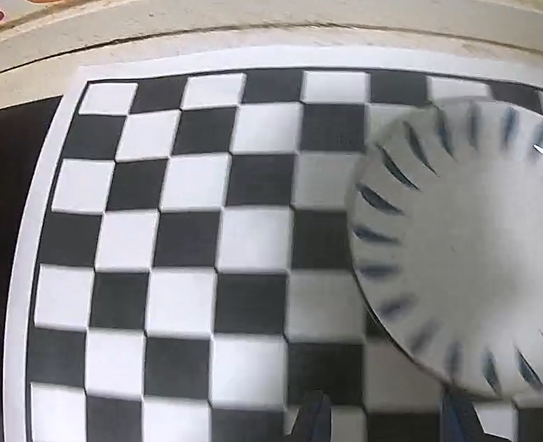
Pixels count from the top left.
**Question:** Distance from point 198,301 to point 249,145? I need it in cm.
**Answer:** ~12.2 cm

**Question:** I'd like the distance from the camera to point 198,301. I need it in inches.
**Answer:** ~11.3 in

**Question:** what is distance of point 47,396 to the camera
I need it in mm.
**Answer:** ~279 mm

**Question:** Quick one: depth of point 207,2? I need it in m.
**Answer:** ~0.393 m

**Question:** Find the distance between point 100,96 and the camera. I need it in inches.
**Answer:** ~14.8 in

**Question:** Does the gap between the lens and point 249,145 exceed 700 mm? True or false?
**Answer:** false

